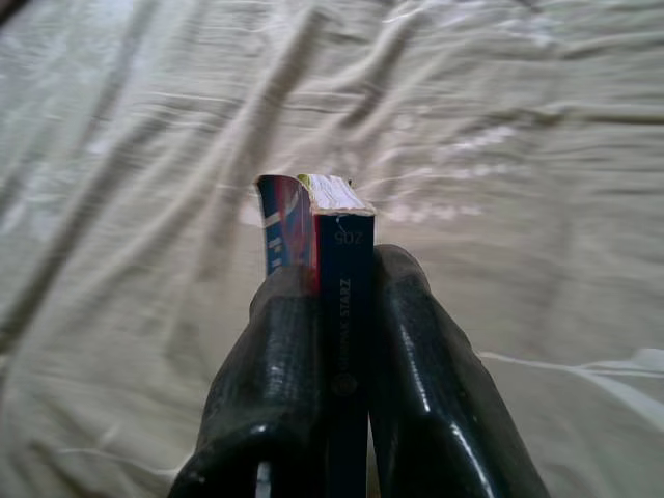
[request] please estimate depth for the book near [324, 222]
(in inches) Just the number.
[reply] 2.8
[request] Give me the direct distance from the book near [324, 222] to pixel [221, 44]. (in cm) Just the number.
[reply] 44.2
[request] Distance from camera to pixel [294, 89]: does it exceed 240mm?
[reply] Yes
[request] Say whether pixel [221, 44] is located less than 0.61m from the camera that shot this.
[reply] Yes
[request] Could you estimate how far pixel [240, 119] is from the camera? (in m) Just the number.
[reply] 0.387
